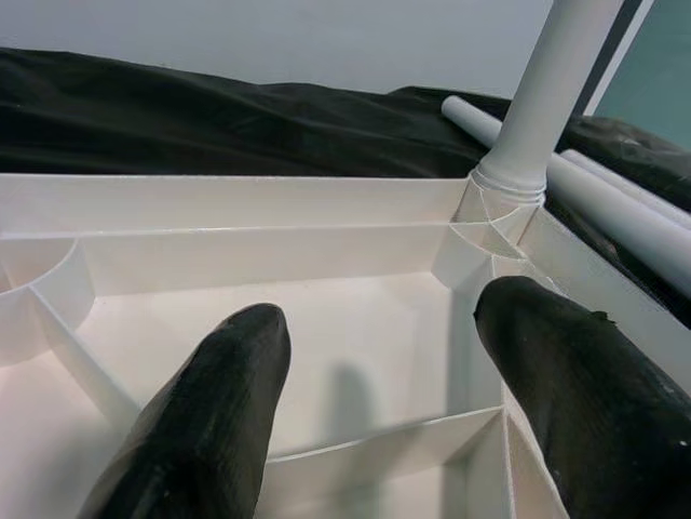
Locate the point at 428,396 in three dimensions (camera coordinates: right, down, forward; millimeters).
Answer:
(32, 55, 178)

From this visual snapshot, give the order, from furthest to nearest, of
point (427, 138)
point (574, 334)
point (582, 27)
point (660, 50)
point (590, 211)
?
point (660, 50) > point (427, 138) > point (590, 211) > point (582, 27) > point (574, 334)

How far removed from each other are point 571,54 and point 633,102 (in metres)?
0.809

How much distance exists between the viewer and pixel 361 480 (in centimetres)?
14.1

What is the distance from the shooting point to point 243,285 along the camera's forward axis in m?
0.209

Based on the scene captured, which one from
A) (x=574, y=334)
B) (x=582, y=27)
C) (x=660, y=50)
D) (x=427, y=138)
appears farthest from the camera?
(x=660, y=50)

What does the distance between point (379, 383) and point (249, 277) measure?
0.079 meters

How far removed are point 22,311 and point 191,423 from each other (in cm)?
13.6

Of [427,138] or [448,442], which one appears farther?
[427,138]

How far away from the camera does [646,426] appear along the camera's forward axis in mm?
57

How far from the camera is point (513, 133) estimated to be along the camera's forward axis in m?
0.243

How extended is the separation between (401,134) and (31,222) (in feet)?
1.098

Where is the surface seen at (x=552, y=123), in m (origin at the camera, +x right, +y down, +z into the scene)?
(0.108, -0.072, 0.233)

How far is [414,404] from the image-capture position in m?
0.173

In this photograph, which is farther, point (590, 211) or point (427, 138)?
point (427, 138)

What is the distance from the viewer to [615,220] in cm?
30.4

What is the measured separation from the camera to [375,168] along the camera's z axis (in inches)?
14.40

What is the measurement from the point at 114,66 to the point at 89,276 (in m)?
0.306

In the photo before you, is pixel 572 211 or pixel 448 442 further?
pixel 572 211

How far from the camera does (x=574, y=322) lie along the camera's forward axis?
0.075m

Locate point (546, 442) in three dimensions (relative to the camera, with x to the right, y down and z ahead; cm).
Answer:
(3.4, 3.2, 7.7)

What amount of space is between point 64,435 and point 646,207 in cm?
35.0

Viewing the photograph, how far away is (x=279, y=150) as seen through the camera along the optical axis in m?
0.359
